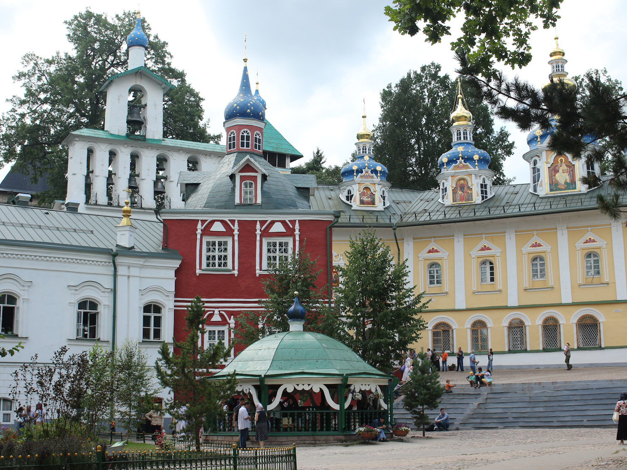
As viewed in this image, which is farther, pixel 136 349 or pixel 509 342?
pixel 509 342

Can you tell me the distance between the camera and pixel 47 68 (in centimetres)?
5142

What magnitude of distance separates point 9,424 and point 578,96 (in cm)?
2451

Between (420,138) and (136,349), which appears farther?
(420,138)

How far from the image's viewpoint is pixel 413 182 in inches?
2176

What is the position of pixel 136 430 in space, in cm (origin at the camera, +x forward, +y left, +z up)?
(2564, 556, -617)

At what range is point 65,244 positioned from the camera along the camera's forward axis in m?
31.3

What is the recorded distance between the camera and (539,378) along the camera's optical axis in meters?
32.1

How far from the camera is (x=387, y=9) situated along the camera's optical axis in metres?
12.1

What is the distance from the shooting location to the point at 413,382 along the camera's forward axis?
24.1 m

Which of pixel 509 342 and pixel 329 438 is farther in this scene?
pixel 509 342

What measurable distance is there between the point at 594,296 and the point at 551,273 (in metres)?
2.22

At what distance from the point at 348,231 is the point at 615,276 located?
12767 millimetres

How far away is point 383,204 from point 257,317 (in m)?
14.3

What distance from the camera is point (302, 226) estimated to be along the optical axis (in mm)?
35188

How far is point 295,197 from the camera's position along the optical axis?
37119 millimetres

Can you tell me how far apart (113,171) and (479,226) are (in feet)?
72.4

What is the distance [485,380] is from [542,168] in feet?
43.4

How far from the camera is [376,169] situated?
43.4 meters

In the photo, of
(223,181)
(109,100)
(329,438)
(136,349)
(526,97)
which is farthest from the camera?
(109,100)

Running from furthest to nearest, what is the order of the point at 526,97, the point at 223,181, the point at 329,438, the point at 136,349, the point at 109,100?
1. the point at 109,100
2. the point at 223,181
3. the point at 136,349
4. the point at 329,438
5. the point at 526,97

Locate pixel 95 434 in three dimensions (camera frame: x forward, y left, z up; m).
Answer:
(19.60, 5.24, -4.79)

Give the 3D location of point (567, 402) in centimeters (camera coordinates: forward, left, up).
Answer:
(2814, -880, -582)
